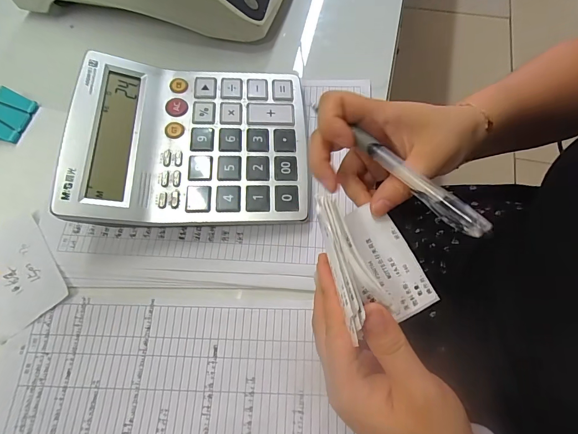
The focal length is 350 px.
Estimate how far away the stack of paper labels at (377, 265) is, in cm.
20.0
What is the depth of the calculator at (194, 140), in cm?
31.8
